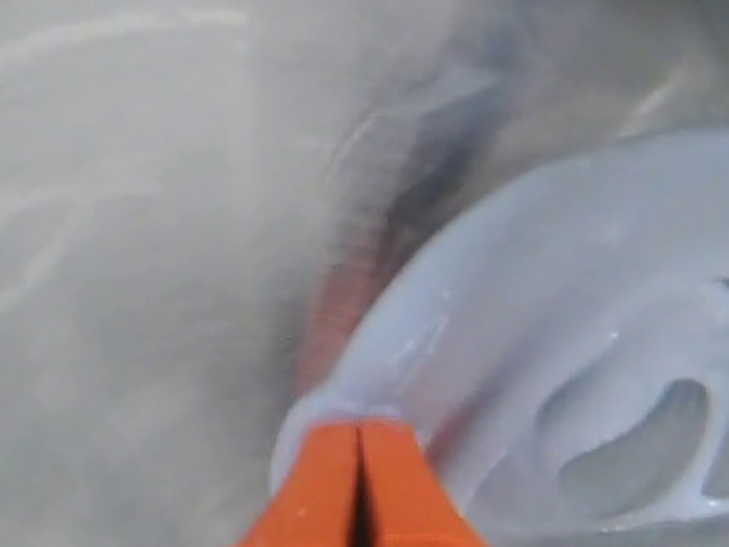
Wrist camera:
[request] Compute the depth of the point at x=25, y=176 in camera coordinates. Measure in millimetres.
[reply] The camera is 118 millimetres from the point at x=25, y=176.
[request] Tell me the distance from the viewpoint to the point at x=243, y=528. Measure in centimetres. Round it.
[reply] The depth is 13 centimetres.
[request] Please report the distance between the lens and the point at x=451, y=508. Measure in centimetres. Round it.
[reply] Estimated at 9 centimetres.
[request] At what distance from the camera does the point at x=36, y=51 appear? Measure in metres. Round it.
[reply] It's about 0.11 metres away.
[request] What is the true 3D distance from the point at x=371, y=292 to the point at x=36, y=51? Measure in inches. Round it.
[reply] About 2 inches.
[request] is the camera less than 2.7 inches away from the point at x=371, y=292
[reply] No.
